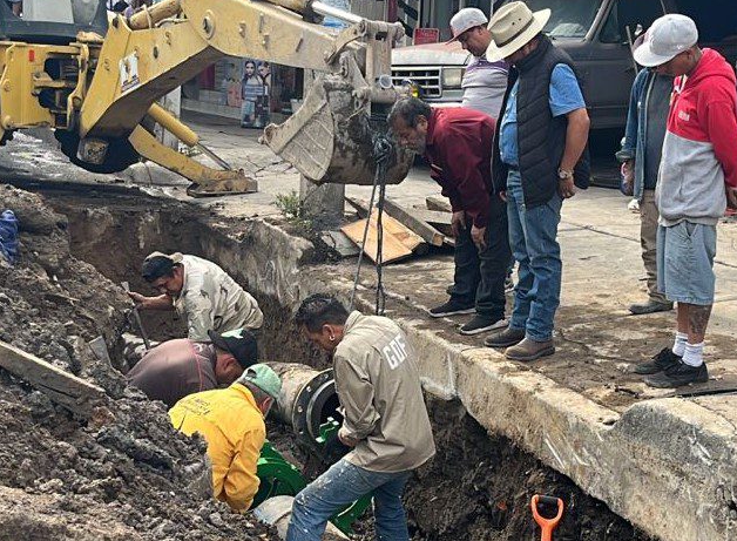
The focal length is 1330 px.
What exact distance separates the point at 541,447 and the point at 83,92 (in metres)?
6.11

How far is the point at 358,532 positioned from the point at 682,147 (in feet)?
9.94

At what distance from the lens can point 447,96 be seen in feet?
44.2

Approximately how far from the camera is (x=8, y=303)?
7.16 metres

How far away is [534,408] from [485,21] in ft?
9.88

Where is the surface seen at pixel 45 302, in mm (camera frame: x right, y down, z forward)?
(-2001, 196, 8265)

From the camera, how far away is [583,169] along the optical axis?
7.35 m

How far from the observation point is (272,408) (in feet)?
27.3

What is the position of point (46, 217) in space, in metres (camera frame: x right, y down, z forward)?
(-2.30, -0.38, 9.54)

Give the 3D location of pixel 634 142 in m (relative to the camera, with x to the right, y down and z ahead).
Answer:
(1.58, -0.76, 7.90)

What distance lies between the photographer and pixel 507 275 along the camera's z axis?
7.94 metres

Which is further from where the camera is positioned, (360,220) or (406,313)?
(360,220)

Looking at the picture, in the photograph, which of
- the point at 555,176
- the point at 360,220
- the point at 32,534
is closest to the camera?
the point at 32,534

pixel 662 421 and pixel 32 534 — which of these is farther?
pixel 662 421

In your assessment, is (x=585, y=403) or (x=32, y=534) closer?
(x=32, y=534)

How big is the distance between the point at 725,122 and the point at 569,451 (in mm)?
1650

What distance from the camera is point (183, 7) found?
9784 millimetres

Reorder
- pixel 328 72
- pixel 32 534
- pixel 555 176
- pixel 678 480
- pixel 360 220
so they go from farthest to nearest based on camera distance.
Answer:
pixel 360 220, pixel 328 72, pixel 555 176, pixel 678 480, pixel 32 534

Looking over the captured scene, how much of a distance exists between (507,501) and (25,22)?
6.52 metres

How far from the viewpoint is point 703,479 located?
5.19 m

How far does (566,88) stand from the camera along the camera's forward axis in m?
6.72

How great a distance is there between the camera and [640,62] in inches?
248

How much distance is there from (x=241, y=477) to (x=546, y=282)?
6.03ft
